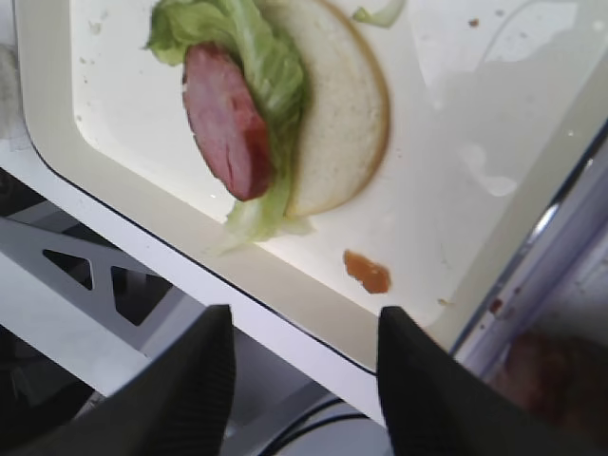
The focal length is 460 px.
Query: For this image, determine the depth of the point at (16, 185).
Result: 379 millimeters
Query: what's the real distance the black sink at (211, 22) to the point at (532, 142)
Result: The camera can't see the black sink from here.
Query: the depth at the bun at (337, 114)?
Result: 173 millimeters
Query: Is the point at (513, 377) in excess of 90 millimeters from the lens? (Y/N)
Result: Y
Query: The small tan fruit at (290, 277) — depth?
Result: No small tan fruit in view, so I can't say.
